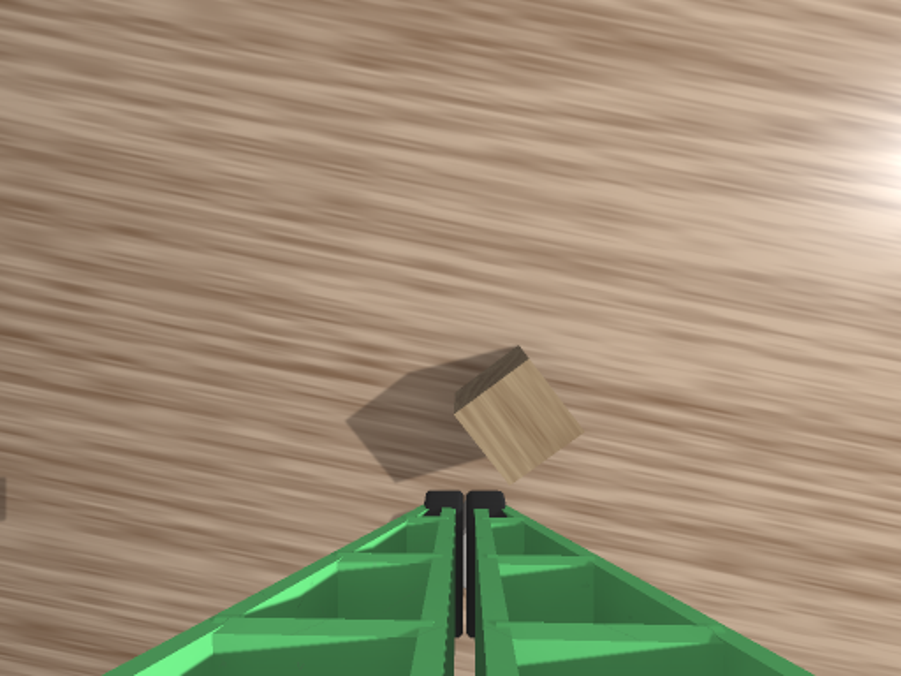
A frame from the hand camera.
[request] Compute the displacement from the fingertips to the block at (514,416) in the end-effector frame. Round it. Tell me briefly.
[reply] 2 cm right, 0 cm up and 12 cm forward.
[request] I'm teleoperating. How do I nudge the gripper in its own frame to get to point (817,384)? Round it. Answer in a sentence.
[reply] The fingertips need to go 18 cm right, 1 cm up and 16 cm forward.
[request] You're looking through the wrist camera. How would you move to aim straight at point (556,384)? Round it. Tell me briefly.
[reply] The move is 5 cm right and 1 cm up.
